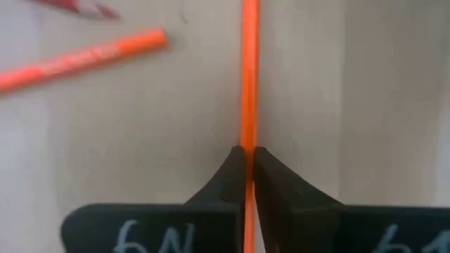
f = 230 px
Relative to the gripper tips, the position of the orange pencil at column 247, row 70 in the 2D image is higher.
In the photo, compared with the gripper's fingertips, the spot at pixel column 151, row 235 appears lower.
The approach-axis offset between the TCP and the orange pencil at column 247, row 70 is 0.007 metres.
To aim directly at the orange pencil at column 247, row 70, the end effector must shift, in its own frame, up.
